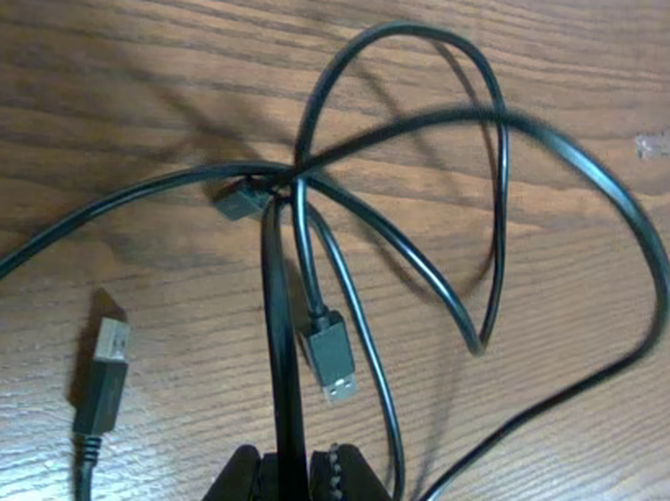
**What would you say the width of the plug seen at (325, 338) is?**
About 1.7 cm

